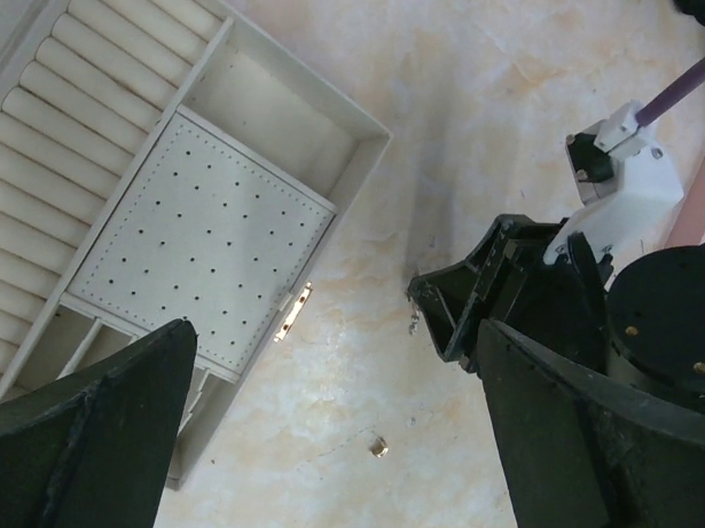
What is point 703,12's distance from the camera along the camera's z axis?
44.4 centimetres

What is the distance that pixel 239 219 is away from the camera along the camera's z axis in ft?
0.84

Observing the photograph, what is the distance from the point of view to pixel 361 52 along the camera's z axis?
344 millimetres

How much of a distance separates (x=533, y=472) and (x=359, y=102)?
291 mm

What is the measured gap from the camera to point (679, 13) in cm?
44.7

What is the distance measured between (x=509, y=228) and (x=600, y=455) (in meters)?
0.20

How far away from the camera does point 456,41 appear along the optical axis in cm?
37.0

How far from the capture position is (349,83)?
34.3 centimetres

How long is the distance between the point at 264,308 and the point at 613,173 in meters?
0.19

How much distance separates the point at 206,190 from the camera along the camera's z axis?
0.812 ft

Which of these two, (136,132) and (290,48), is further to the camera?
(290,48)

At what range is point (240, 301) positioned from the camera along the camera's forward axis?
26.1 centimetres

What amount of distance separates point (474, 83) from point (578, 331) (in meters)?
0.22

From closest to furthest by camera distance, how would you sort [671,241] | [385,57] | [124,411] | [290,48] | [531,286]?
1. [124,411]
2. [531,286]
3. [290,48]
4. [385,57]
5. [671,241]

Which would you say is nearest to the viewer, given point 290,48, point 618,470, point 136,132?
point 618,470

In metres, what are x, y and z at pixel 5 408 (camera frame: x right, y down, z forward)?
(-0.058, 0.024, 0.080)

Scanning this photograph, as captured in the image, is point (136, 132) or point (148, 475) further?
point (136, 132)

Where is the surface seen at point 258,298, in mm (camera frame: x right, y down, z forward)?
(-51, 18, 264)

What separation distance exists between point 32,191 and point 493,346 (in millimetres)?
217

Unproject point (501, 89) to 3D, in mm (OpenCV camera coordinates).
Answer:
(116, -136, 390)

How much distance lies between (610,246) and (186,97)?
0.764 ft

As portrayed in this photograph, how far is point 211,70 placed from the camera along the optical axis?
269 mm

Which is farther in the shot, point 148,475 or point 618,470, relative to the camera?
point 148,475
